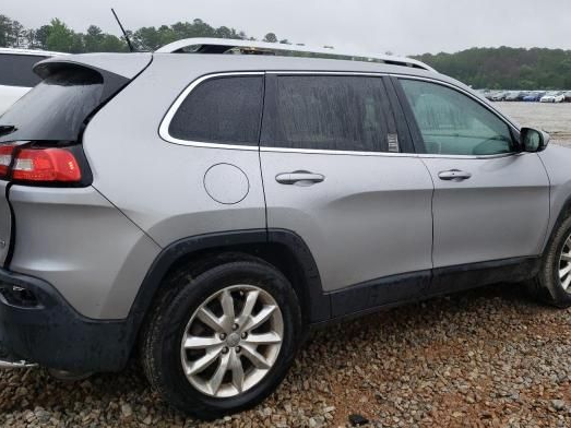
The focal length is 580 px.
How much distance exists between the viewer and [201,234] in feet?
8.04

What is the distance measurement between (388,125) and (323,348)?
4.49ft

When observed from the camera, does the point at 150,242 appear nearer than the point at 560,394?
Yes

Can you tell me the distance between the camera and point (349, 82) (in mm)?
3123

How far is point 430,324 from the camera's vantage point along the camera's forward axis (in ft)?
12.4

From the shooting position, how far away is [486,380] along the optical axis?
10.2 ft

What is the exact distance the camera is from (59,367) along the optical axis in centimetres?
239

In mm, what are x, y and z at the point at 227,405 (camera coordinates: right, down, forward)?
(-268, 889, 2671)

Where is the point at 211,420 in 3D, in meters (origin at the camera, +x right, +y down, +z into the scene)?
(-0.34, 0.96, 2.67)

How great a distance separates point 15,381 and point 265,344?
4.51 ft

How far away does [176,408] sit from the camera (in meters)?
2.58

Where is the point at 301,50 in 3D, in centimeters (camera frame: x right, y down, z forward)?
(9, -88, 311)

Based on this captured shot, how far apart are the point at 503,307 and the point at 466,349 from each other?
0.82 m

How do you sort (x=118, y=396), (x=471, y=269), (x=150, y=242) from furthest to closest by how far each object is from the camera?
(x=471, y=269) → (x=118, y=396) → (x=150, y=242)

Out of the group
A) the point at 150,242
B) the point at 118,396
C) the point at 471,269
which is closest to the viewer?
the point at 150,242

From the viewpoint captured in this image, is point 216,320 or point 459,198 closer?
point 216,320

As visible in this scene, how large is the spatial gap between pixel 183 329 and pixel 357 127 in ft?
4.52

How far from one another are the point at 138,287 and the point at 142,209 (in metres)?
0.33

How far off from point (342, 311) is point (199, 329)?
0.79m

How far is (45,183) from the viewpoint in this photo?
227 centimetres

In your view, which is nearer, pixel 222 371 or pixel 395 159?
pixel 222 371

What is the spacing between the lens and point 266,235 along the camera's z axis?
2610mm

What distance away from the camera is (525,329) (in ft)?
12.3
